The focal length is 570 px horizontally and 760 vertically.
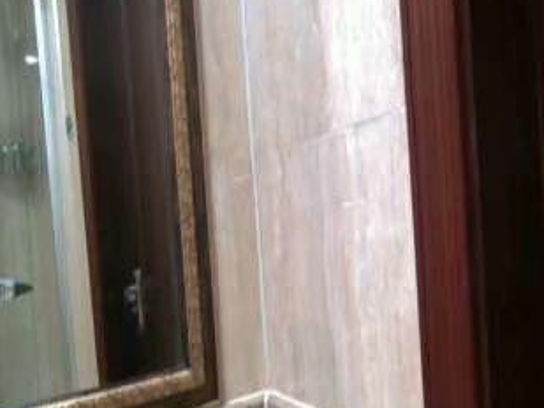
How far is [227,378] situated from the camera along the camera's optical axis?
0.881 metres

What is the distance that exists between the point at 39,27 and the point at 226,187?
5.574 feet

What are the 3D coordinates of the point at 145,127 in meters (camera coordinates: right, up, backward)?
(-0.343, 0.156, -1.643)

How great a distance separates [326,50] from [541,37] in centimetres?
27.2

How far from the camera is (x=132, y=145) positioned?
178.4 cm

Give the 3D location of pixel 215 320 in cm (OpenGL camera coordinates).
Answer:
(-8.3, -13.2, -86.4)

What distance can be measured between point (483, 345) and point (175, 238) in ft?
1.499

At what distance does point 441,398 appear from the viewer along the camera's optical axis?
55.0 cm

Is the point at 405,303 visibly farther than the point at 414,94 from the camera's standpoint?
Yes

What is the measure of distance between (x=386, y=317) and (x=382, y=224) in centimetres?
8.2

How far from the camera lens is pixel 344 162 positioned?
712 mm

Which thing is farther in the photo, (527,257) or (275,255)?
(275,255)

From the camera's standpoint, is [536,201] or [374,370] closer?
[536,201]

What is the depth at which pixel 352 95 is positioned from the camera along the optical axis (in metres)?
0.694

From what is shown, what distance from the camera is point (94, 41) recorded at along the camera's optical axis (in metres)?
1.856

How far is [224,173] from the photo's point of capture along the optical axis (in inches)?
35.42

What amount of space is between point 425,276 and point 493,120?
13.2cm

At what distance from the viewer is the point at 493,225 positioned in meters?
0.530

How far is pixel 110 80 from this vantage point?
1.867 m

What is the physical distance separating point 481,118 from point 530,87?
76mm

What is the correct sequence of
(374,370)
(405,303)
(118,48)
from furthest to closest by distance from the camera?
1. (118,48)
2. (374,370)
3. (405,303)

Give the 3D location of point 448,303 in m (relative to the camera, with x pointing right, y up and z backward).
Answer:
(0.172, -0.072, -0.538)

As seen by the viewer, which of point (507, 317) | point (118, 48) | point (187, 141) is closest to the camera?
point (507, 317)
